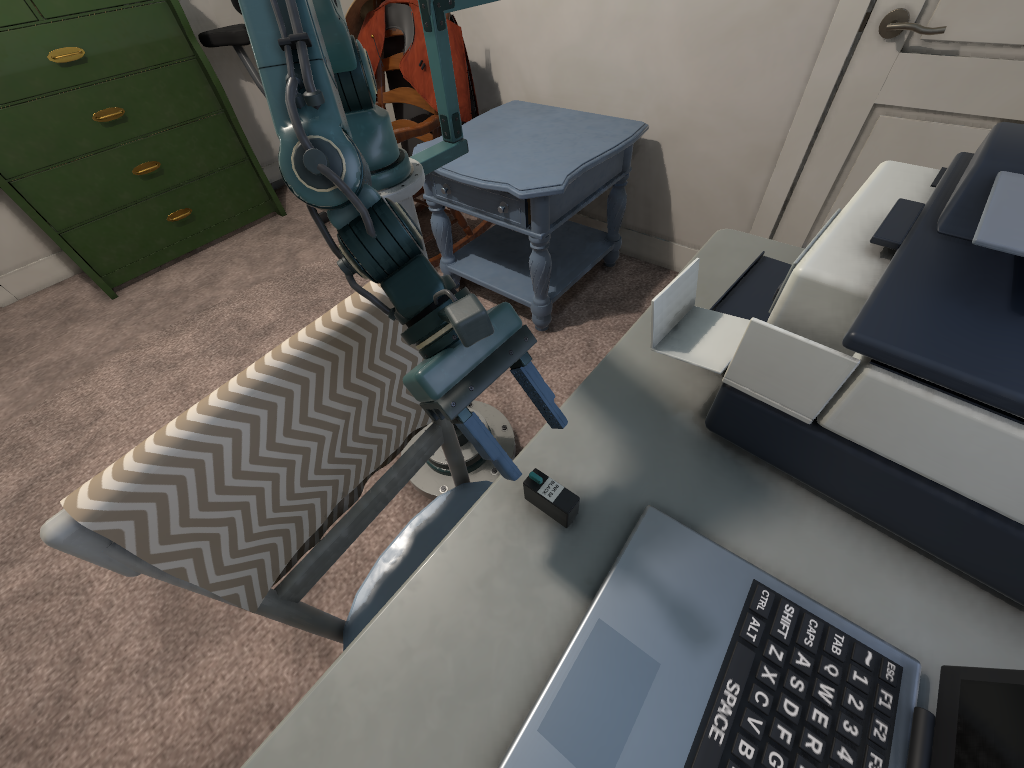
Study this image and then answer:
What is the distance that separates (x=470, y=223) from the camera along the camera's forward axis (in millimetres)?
2426

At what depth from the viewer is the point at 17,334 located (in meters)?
2.047

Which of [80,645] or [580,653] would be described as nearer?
[580,653]

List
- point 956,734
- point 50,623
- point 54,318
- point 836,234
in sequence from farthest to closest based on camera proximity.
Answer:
point 54,318, point 50,623, point 836,234, point 956,734

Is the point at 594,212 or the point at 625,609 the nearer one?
the point at 625,609

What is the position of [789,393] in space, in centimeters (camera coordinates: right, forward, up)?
(27.0, 40.6, -0.9)

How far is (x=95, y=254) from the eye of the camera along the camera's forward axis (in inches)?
82.11

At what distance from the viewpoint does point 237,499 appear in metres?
0.463

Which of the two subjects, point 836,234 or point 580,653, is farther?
point 836,234

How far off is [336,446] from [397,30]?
2051mm

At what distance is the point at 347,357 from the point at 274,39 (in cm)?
30.8

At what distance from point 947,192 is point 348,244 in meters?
0.631

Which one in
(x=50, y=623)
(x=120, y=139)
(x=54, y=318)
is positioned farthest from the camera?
(x=54, y=318)

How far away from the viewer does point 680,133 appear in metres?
1.613

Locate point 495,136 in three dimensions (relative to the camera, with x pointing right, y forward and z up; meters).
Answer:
(-0.064, 1.608, 0.953)

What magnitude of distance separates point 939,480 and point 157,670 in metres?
1.593

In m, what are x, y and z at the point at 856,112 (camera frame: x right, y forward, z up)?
(1.047, 1.270, 0.825)

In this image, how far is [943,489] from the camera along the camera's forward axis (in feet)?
1.195

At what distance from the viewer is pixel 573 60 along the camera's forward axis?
1694 millimetres

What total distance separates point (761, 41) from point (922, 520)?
1.558 meters

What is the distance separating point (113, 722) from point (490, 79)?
2.606 m

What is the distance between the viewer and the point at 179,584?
444 mm

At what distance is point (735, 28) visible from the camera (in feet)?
4.345
